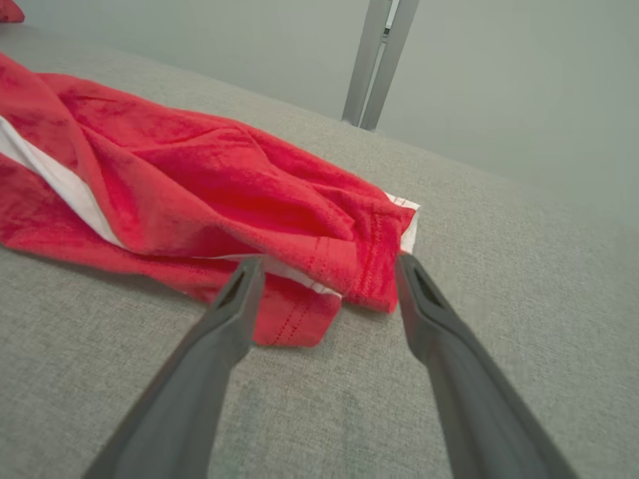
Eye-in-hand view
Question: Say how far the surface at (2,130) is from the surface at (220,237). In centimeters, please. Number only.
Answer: 12.5

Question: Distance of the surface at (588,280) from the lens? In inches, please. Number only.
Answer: 10.3

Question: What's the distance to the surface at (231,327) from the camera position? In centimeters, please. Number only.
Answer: 8.2

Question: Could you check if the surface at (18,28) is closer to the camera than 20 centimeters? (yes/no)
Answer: no

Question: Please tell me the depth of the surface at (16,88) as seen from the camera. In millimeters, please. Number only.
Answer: 170

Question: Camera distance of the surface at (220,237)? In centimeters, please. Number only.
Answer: 15.0

